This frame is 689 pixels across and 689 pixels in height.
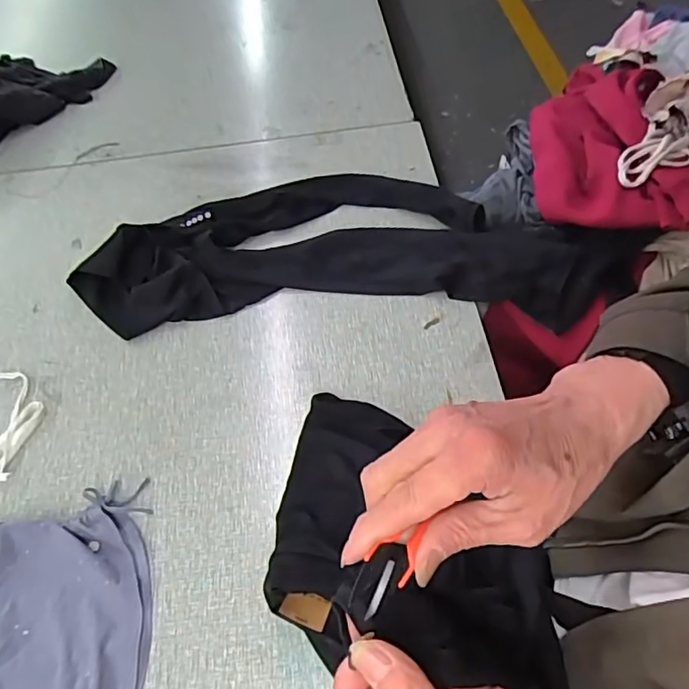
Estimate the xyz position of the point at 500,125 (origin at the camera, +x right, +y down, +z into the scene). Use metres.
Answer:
(0.569, -0.799, 2.049)

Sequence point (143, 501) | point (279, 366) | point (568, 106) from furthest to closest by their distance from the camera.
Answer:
point (568, 106), point (279, 366), point (143, 501)

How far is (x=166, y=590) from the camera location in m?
0.56

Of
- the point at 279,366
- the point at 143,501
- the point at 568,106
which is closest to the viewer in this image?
the point at 143,501

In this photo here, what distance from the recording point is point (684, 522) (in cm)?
29.1

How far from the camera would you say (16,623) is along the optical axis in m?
0.55

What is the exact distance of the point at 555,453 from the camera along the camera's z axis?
290 mm

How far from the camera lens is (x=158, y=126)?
3.182 feet

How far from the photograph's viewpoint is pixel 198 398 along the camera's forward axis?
0.68 m

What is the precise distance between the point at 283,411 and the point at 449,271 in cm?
27.7

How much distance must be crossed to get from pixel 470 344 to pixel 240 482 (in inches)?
12.46

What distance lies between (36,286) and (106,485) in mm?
330

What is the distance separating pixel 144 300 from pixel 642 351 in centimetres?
58.1

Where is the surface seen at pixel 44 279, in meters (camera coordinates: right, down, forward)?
(-0.421, -0.092, 0.791)

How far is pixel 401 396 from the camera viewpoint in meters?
0.66

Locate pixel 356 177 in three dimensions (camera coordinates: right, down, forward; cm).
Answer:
(1.7, -24.1, 81.3)

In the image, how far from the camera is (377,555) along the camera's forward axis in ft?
0.99

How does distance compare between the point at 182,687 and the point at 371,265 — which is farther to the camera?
the point at 371,265

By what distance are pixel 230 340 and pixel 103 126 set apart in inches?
21.42

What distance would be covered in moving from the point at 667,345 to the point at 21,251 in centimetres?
83.8

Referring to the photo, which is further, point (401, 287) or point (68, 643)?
point (401, 287)

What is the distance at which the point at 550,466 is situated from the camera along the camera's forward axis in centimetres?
28.4

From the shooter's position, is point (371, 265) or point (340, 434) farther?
point (371, 265)
